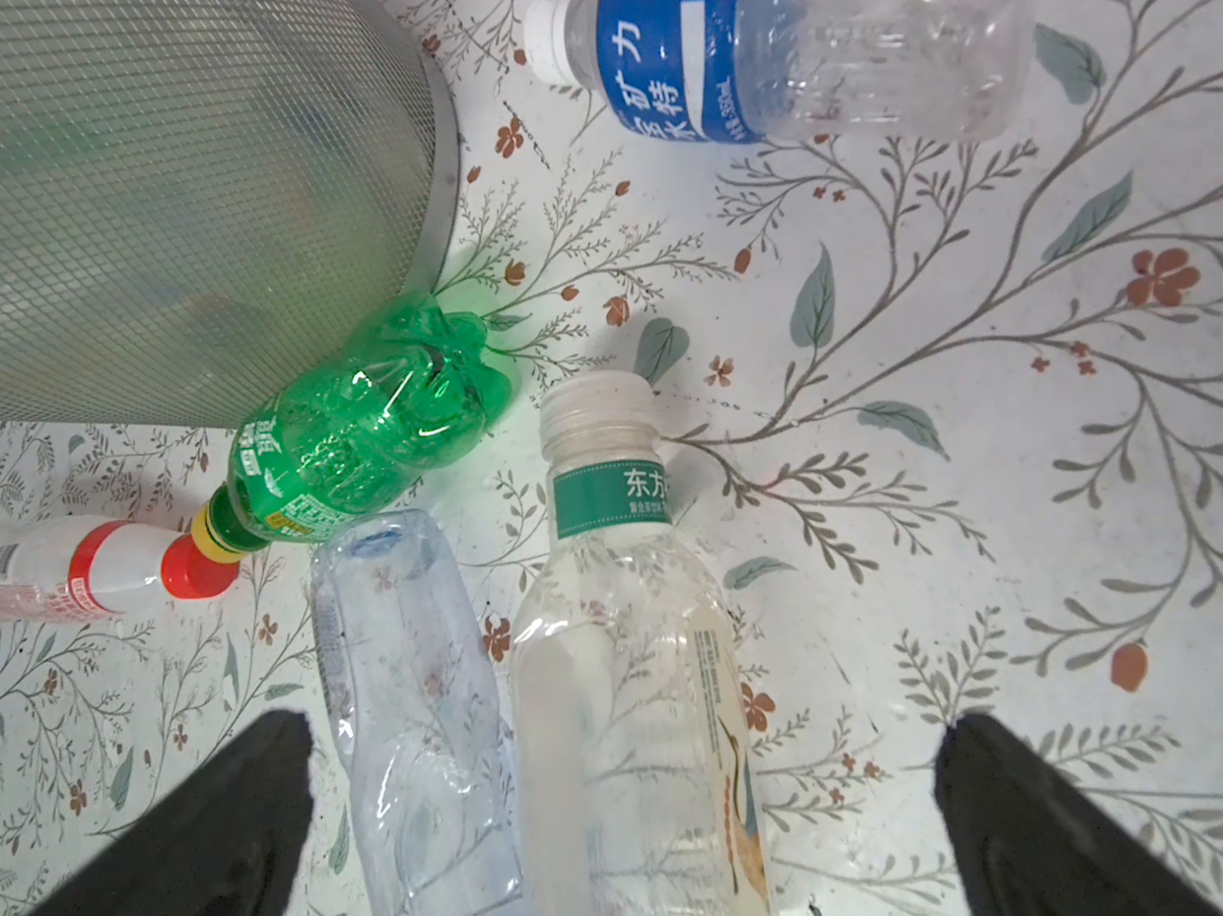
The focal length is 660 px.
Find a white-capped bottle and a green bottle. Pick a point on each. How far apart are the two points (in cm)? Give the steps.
White-capped bottle: at (640, 831), depth ~ 16.8 cm
Green bottle: at (396, 409), depth ~ 24.5 cm
Difference across the image ~ 13.2 cm
Depth difference = 24.5 - 16.8 = 7.7 cm
Straight-line distance = sqrt(difference across the image**2 + depth difference**2) = sqrt(13.2**2 + 7.7**2) = 15.3 cm
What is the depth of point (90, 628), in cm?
41.6
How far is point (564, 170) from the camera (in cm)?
28.4
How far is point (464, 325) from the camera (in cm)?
26.5
